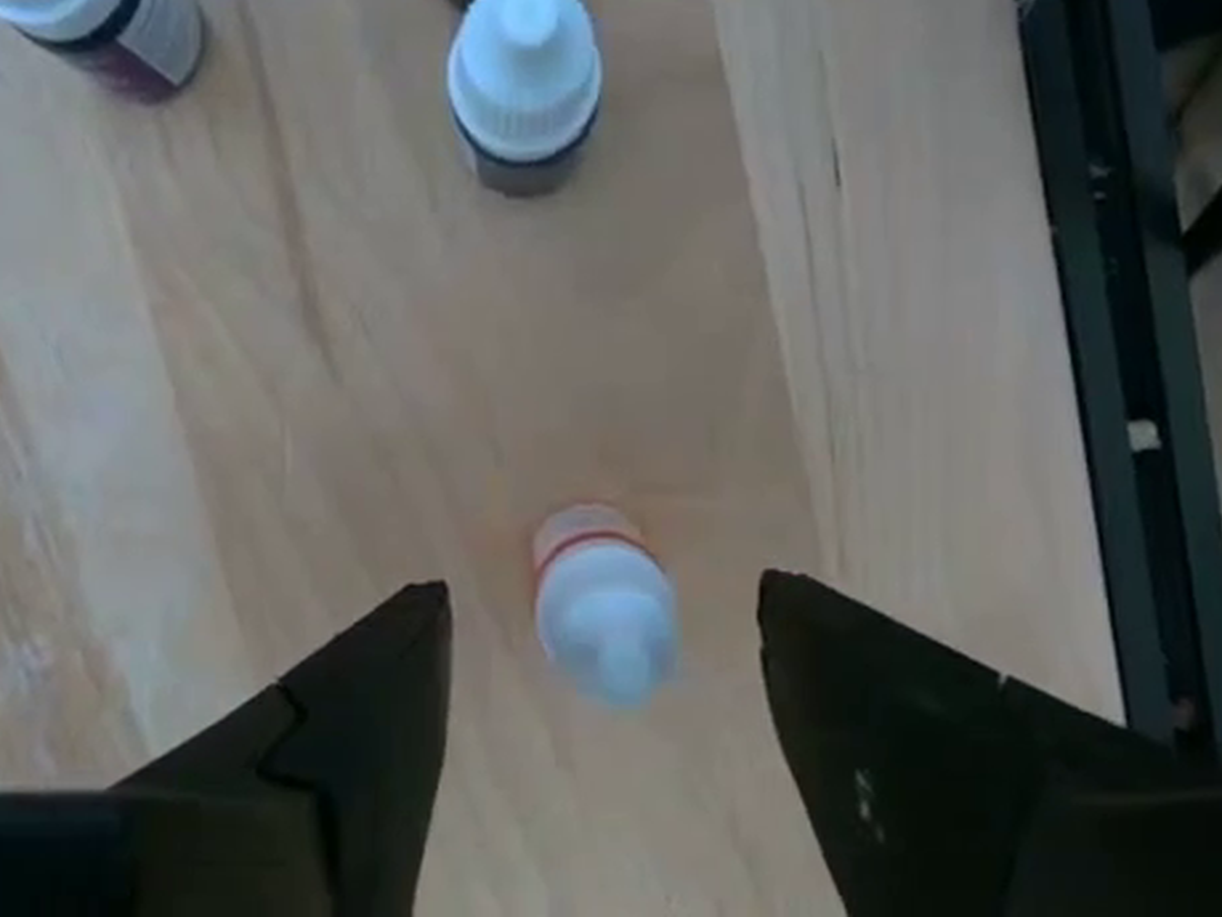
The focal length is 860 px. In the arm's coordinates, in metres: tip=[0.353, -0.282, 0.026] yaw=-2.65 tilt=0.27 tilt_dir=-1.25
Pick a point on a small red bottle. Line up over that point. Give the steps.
Small red bottle: pixel (599, 599)
Spot straight below the gripper: (598, 598)
Offset right in the image ≈ -0.001 m
Offset up in the image ≈ 0.002 m
Image right, in the arm's axes = (cos(yaw), sin(yaw)) = (cos(-2.65), sin(-2.65)) = (-0.882, -0.472)
Image up, in the arm's axes = (-sin(yaw), cos(yaw)) = (0.472, -0.882)
Move = offset right × image right + offset up × image up = -0.001 × (-0.882, -0.472) + 0.002 × (0.472, -0.882) = (0.002, -0.001) m
New position = tip + move = (0.353, -0.282) + (0.002, -0.001) = (0.355, -0.283) m
Length of the move = √(0.002² + (-0.001)²) = 0.002 m
Lined up before the move (within 0.02 m)? 0.002 < 0.02, so yes
